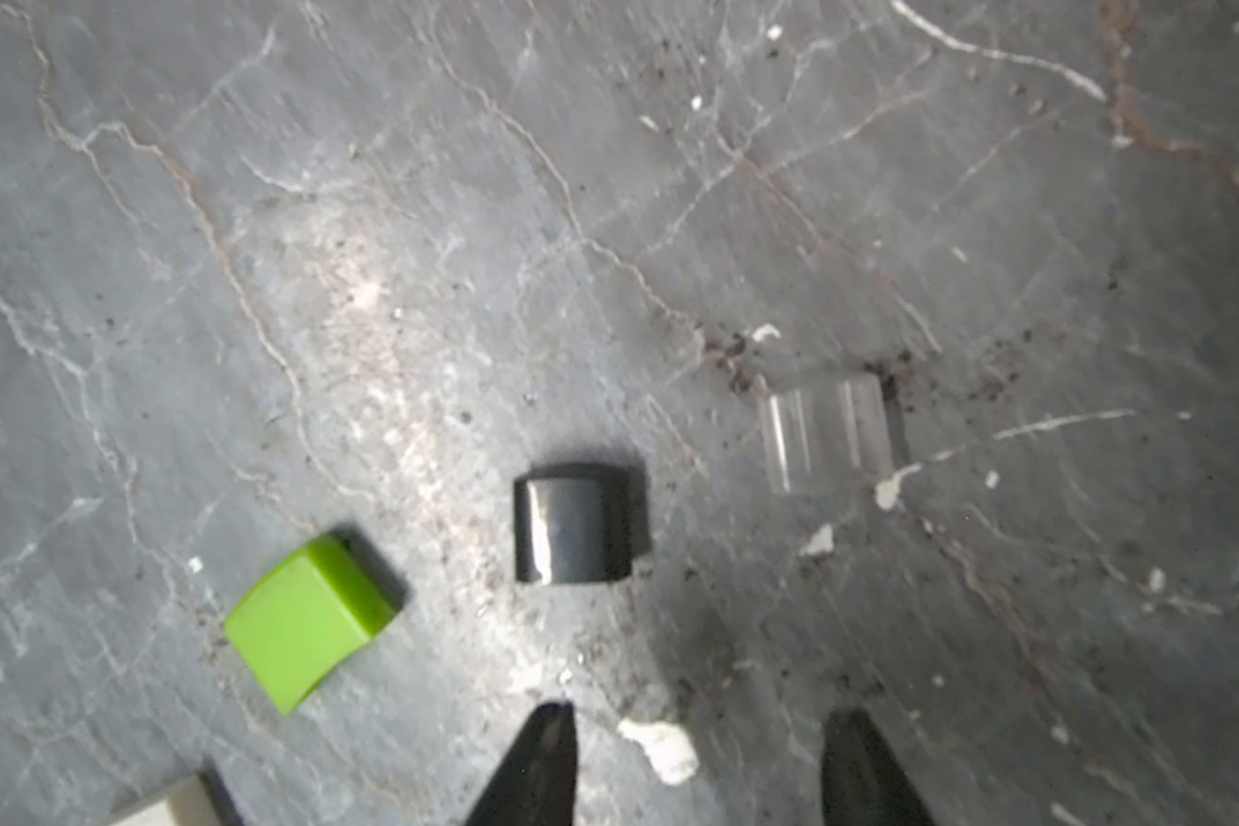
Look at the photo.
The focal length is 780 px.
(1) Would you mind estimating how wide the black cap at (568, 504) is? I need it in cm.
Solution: Somewhere near 1.6 cm.
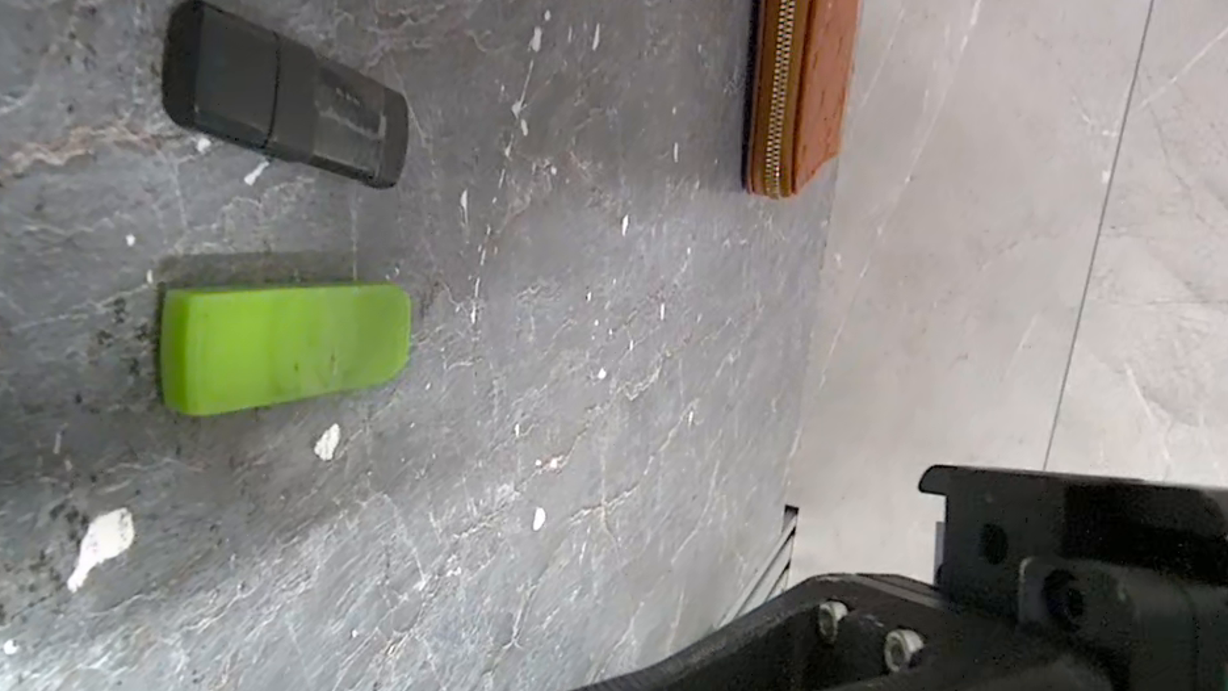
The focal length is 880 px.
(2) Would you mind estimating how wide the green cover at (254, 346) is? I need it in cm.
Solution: Somewhere near 1.8 cm.
